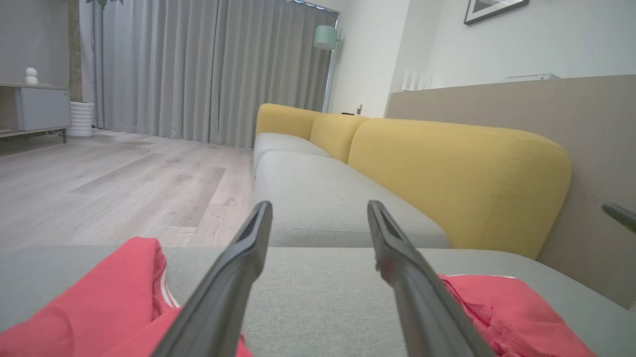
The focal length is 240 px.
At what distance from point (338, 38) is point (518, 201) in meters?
3.224

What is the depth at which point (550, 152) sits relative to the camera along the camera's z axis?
0.672 metres

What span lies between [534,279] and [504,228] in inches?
10.48

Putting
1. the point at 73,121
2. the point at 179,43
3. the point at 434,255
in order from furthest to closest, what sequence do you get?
1. the point at 179,43
2. the point at 73,121
3. the point at 434,255

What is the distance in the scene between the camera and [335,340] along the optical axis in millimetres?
248

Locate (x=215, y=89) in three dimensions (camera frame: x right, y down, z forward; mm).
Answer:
(-1361, -1337, 3182)

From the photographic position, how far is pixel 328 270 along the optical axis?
370mm

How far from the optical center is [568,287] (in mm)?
465

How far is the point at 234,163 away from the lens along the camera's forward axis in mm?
2432

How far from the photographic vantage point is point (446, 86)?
64.69 inches

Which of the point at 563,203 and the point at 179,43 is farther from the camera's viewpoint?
the point at 179,43

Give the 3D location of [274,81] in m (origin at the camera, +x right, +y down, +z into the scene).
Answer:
(-0.609, -1.511, 3.332)

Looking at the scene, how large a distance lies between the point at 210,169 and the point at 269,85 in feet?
5.834

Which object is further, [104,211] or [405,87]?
[405,87]

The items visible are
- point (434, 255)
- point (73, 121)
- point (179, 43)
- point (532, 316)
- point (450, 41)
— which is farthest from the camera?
point (179, 43)

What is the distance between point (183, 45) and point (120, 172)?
214.4 cm

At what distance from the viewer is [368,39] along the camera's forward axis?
89.83 inches

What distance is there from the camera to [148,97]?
3.010m

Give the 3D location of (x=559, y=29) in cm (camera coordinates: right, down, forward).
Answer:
(108.3, -72.3, 101.0)

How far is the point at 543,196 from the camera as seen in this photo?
2.257 ft

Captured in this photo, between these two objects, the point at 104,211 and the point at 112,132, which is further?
the point at 112,132

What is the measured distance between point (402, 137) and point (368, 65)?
1431 mm

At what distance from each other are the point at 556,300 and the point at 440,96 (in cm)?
121.2
